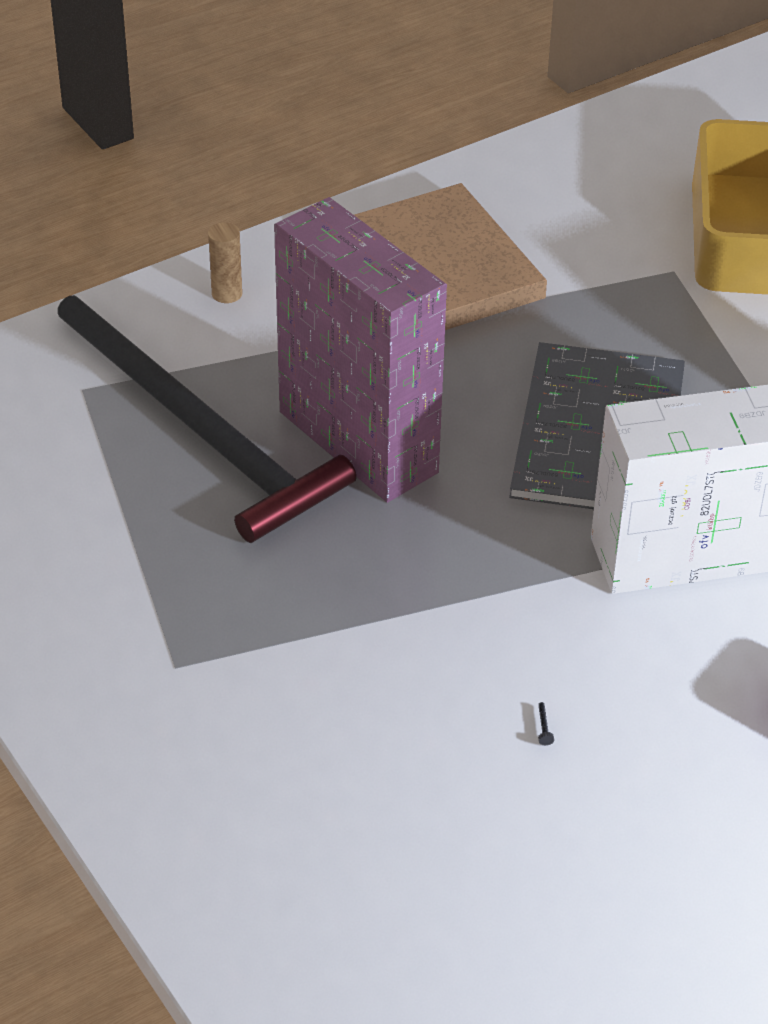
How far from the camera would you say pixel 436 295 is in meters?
1.69

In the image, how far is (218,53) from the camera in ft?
11.58

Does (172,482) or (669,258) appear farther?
(669,258)

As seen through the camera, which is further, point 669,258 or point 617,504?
point 669,258

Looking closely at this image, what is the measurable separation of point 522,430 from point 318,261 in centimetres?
25.9

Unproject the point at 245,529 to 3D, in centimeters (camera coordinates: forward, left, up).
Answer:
(176.3, 11.4, -1.4)

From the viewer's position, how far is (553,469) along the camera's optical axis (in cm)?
182.1

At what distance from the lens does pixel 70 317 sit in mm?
1942

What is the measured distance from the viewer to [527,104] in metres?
3.44

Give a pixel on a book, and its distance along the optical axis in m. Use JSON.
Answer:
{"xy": [578, 416], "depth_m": 1.869}

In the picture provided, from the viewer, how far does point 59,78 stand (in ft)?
11.05

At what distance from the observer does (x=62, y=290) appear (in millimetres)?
3093

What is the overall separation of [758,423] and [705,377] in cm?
26.8

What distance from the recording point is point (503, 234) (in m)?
2.03

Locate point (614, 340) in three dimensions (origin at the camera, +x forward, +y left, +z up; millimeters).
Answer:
(1959, -210, 156)

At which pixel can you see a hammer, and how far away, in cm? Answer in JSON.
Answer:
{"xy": [215, 430], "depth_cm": 183.2}

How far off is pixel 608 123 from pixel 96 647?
850 mm

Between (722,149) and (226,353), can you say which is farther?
(722,149)

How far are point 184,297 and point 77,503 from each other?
0.28 meters
